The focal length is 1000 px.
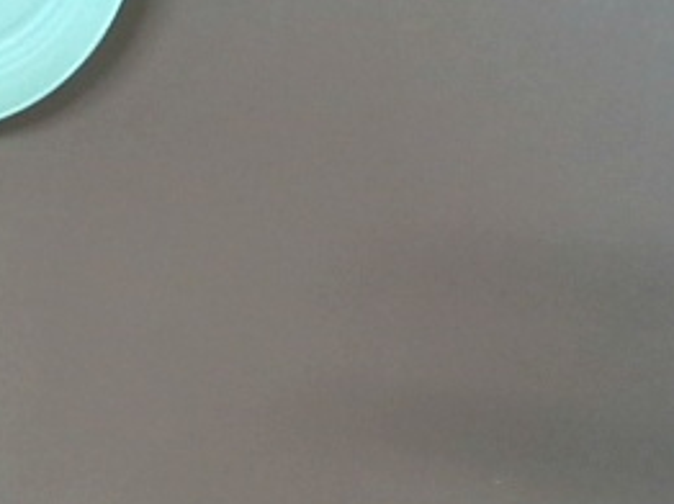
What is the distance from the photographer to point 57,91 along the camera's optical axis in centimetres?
51.0

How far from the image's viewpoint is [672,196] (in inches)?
21.70

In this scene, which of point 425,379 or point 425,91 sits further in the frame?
point 425,379

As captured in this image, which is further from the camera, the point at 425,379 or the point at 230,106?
the point at 425,379

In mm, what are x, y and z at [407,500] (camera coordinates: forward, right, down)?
(592, 41, 147)

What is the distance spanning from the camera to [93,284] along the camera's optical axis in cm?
54.2

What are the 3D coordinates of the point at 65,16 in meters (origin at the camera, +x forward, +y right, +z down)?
(0.490, -0.136, -0.118)

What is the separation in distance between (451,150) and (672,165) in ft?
0.385

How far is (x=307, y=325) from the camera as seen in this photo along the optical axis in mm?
557

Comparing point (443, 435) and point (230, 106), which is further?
point (443, 435)

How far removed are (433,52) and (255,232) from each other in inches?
5.19

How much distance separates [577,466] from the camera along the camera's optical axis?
593 mm

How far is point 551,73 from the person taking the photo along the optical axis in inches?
20.80

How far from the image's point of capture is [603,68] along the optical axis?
0.529 m

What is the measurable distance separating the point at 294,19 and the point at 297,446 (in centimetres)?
24.1

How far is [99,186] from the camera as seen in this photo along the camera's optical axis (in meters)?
0.527

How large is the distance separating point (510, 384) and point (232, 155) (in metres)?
0.204

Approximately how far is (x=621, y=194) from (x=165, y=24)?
256 millimetres

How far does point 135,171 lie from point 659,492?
1.175ft

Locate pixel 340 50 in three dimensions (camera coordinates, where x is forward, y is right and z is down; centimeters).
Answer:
(51.7, 0.1, -10.3)

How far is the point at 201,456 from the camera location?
576mm
